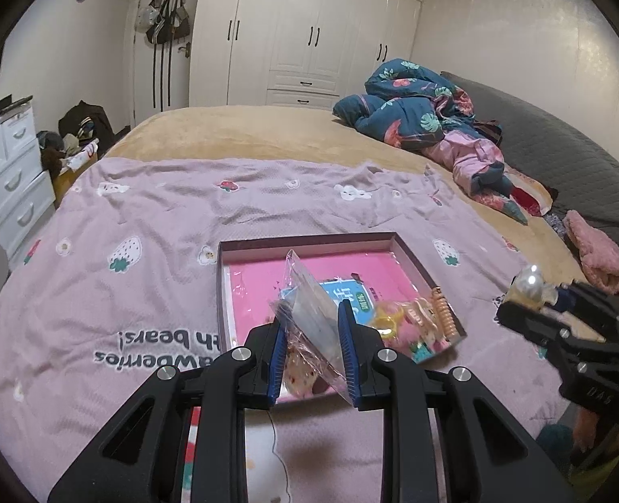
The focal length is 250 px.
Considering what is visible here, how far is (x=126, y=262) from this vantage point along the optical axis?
11.87 inches

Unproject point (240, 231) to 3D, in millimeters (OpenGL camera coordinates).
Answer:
(-114, 32, -396)

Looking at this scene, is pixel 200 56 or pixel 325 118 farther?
pixel 200 56

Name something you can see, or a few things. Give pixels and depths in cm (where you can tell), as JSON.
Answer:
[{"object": "clear plastic bag", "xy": [309, 309]}, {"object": "tan bed", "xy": [241, 128], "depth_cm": 91.9}, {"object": "lilac strawberry blanket", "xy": [152, 249], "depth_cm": 32.9}, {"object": "shallow box", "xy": [305, 243], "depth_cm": 38.4}, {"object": "orange spiral clip", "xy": [443, 314], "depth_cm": 28.6}, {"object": "blue card", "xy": [351, 295]}]

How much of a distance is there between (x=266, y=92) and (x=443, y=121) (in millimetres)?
1860

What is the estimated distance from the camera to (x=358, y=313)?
1.073 feet

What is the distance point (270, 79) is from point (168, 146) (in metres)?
1.901

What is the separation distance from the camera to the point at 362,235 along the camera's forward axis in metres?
0.411

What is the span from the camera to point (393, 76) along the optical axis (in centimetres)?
108.1

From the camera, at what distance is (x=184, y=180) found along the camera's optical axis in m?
0.490

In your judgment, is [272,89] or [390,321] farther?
[272,89]

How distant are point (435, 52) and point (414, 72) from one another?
5.028 ft

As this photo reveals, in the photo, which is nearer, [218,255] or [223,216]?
[218,255]

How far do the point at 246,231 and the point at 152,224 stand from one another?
0.571 ft

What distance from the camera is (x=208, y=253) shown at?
1.153 ft

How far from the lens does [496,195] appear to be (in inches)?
30.26

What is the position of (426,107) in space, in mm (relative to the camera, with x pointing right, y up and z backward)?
(564, 694, -955)

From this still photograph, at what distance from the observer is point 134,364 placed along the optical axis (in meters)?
0.210
